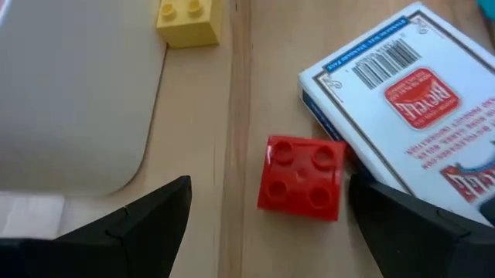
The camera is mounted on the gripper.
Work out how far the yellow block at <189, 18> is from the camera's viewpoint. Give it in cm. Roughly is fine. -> 14 centimetres
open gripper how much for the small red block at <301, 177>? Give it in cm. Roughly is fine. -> 3 centimetres
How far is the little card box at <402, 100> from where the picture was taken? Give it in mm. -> 102 millimetres
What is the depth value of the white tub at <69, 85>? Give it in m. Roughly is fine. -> 0.09 metres
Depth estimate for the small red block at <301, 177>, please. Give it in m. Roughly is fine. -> 0.10 metres
